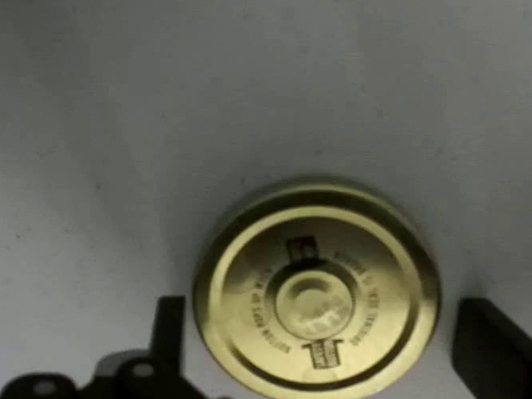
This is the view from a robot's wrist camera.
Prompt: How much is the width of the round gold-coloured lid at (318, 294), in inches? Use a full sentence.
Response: The width of the round gold-coloured lid at (318, 294) is 2.5 inches.

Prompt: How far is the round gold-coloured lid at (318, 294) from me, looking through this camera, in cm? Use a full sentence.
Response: From where the picture was taken, the round gold-coloured lid at (318, 294) is about 15.4 centimeters away.

